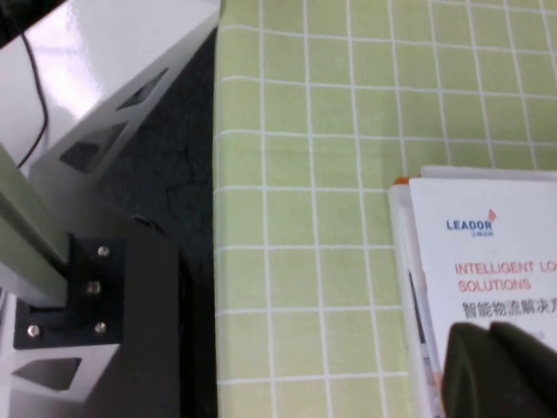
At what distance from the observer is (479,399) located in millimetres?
81

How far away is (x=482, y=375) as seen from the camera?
0.088 meters

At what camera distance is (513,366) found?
0.092 m

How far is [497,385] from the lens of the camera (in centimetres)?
8.5

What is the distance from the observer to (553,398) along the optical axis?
0.278 ft

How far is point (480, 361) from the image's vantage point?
9.3 centimetres

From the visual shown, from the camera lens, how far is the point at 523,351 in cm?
9.7

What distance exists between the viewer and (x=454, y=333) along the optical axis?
0.109m
